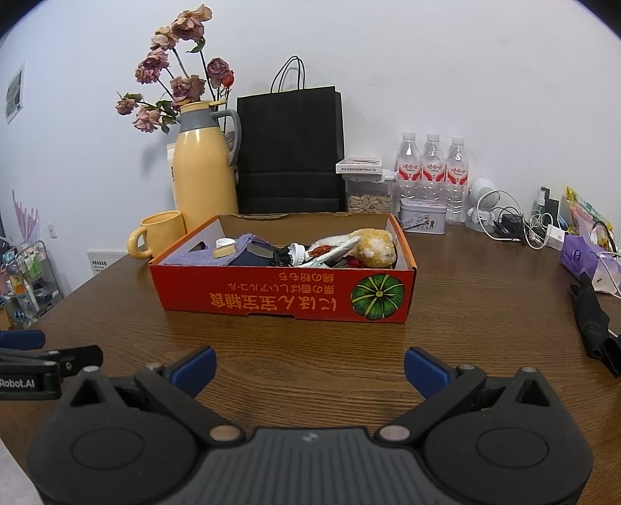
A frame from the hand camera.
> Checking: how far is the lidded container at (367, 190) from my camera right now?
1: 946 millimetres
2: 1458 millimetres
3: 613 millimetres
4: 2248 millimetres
3
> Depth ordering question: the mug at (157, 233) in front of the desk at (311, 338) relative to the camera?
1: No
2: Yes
1
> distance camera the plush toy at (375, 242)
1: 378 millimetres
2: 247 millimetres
1
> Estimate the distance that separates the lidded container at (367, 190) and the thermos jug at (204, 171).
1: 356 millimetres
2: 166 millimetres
1
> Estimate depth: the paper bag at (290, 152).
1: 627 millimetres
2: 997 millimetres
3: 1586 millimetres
1
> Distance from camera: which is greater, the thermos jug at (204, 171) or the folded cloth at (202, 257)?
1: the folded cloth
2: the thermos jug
2
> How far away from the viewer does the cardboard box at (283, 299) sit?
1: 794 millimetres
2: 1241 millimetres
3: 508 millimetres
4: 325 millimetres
4
